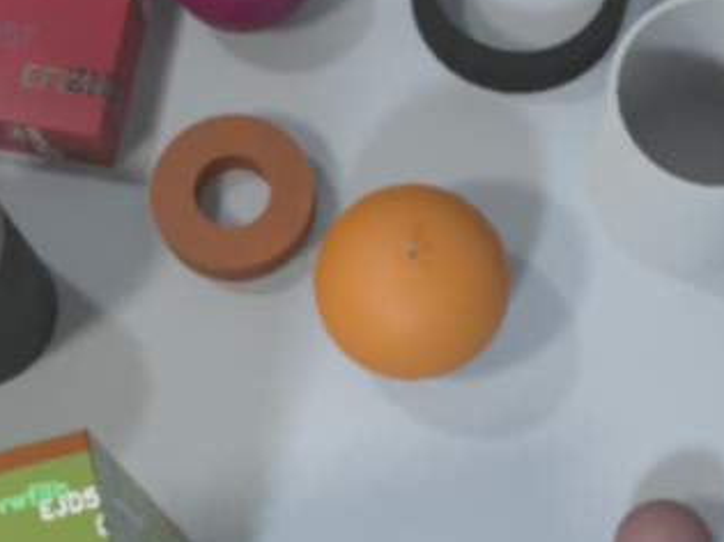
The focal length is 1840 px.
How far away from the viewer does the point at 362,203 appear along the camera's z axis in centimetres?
72.3

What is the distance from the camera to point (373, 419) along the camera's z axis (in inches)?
29.85

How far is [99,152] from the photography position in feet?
2.555

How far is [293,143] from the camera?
775 millimetres

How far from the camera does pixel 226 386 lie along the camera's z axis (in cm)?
76.5

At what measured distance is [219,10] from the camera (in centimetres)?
76.6

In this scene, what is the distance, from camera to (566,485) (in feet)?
2.447

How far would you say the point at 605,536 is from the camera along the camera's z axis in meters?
0.739

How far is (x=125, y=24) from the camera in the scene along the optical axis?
776 millimetres

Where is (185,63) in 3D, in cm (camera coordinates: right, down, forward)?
(-7.6, -9.0, 80.9)
